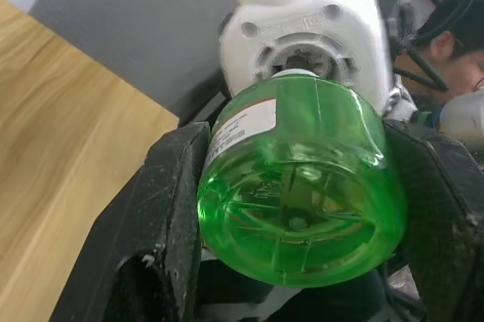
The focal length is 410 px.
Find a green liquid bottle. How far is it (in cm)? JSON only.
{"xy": [301, 204], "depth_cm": 8.0}
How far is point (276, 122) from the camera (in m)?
0.08
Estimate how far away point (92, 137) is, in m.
0.46
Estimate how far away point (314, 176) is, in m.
0.08
